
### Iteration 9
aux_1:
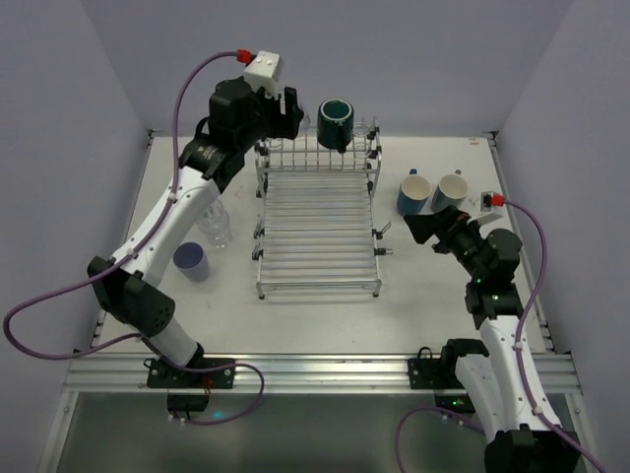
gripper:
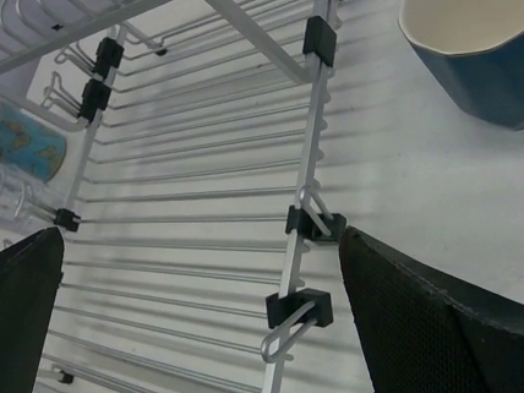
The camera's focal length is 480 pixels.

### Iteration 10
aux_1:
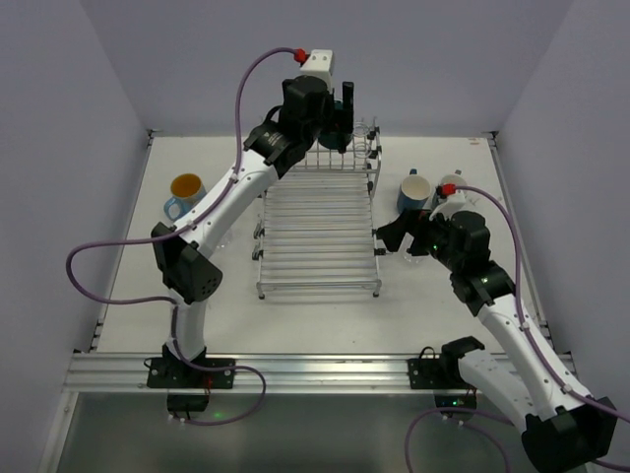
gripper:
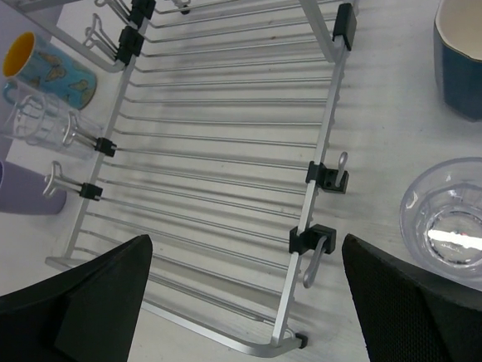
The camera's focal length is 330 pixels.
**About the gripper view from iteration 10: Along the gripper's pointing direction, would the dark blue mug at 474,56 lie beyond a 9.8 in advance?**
Nope

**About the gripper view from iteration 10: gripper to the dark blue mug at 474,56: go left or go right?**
Relative to the end effector, the dark blue mug at 474,56 falls on the right.

